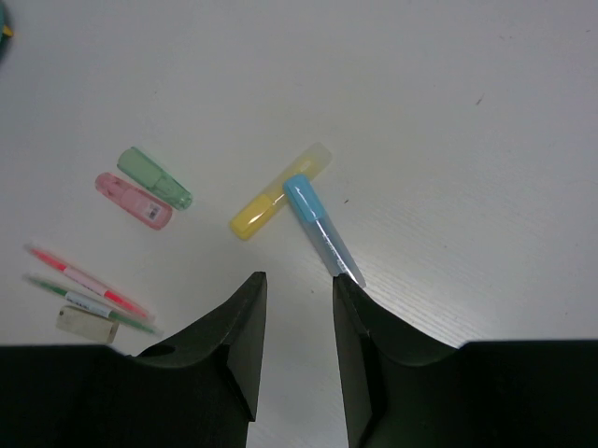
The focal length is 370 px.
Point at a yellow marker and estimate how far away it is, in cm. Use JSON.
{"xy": [249, 219], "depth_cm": 33.9}
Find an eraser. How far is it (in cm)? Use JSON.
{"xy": [76, 321], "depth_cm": 34.0}
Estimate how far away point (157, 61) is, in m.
0.390
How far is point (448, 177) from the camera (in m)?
0.345
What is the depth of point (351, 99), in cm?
36.6
